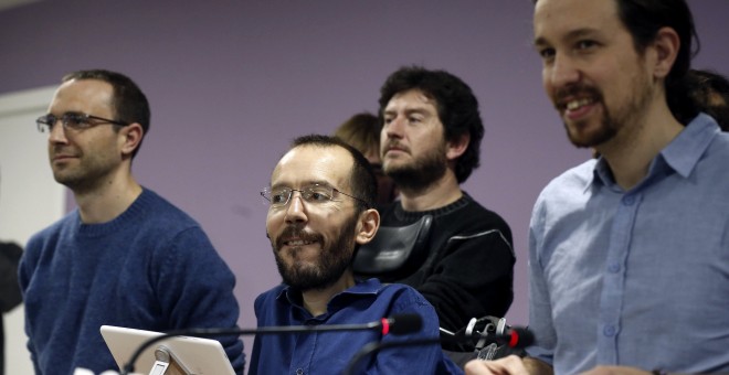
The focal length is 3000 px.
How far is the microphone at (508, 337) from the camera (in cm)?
355.2
